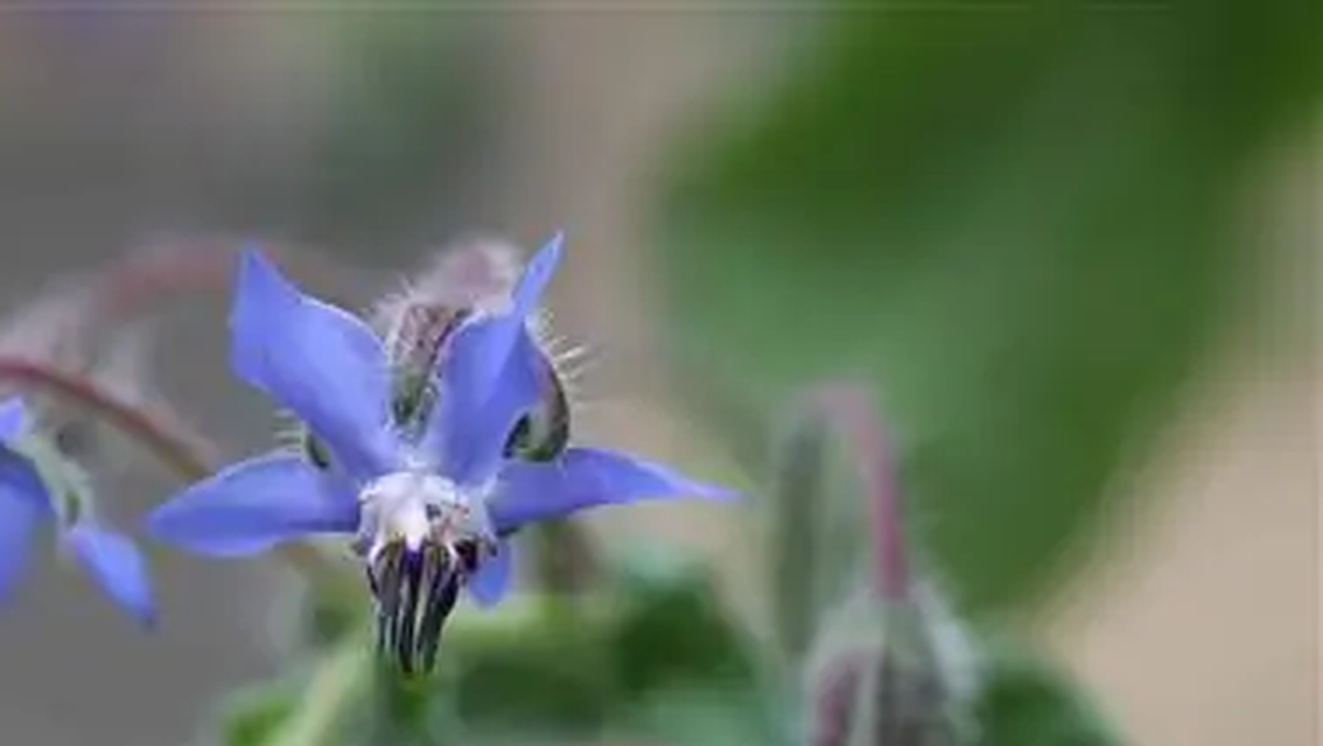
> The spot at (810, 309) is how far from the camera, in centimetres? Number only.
28.9
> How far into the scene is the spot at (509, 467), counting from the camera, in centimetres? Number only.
17.7
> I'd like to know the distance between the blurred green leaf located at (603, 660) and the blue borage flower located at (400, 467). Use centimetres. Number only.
5.3
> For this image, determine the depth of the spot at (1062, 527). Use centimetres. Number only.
28.4
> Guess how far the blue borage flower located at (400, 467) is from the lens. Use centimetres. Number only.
17.8
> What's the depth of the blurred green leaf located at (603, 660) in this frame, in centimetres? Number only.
23.0
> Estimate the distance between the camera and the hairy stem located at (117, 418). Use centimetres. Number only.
19.6
